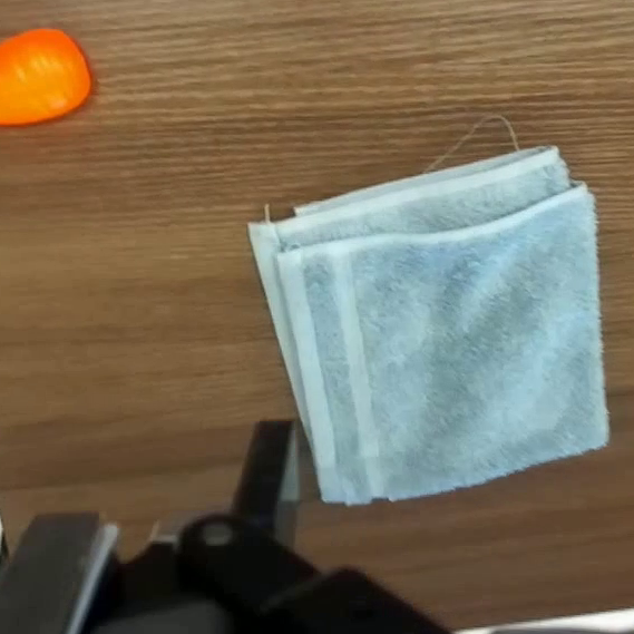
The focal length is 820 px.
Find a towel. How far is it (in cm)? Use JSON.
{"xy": [462, 349], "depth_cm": 46.0}
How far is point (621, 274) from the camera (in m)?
0.468
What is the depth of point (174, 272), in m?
0.443
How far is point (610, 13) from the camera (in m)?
0.415
